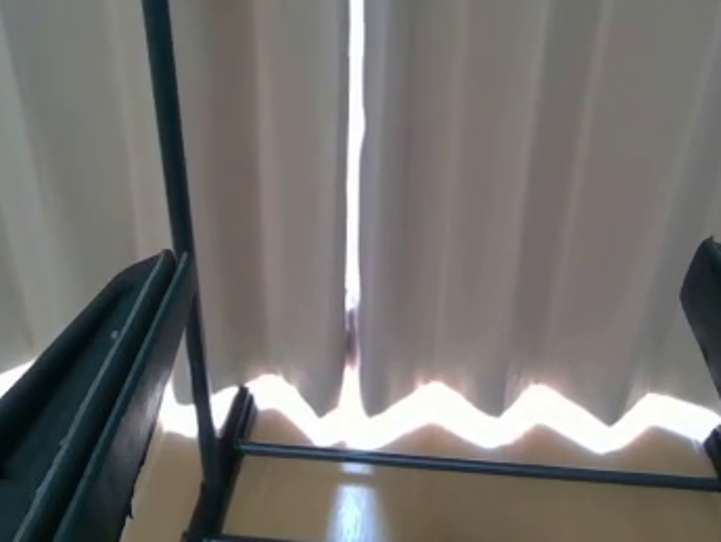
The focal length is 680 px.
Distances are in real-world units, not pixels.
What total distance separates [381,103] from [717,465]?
2.359 feet

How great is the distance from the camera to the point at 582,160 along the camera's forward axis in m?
0.839

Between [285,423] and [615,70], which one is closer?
[615,70]

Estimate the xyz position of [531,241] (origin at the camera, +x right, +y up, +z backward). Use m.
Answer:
(0.225, 0.038, -0.884)

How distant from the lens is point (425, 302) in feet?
3.165

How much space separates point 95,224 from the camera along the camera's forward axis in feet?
3.088

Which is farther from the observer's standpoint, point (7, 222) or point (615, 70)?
point (7, 222)

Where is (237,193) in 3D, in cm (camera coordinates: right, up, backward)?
(-16.2, 10.2, -91.5)

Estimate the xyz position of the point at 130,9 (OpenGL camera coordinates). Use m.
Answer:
(-0.251, 0.287, -0.767)

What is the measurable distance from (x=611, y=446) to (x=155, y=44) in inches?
32.77

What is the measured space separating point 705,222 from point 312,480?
0.637 m

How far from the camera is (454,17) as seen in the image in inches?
30.11

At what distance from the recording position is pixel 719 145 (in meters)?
0.810

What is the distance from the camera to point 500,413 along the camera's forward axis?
1.028 meters

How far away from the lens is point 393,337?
98.1 cm

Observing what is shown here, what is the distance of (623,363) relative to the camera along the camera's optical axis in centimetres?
96.5

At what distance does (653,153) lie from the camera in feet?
2.646

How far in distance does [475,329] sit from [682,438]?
0.381 metres

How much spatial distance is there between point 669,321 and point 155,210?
731 mm

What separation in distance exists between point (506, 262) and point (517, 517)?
348 mm

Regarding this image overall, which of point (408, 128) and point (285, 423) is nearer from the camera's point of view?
point (408, 128)
